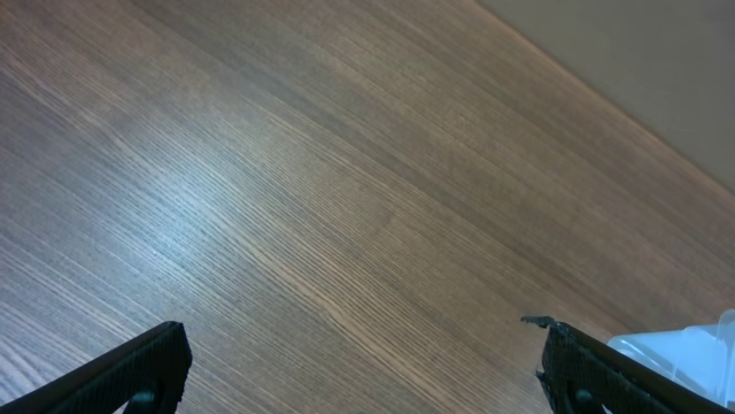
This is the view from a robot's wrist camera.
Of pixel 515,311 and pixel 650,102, pixel 650,102 is higher.
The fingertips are 17.5 cm off the work surface.
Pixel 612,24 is 5.9 cm above the work surface.
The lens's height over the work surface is 27.3 cm.
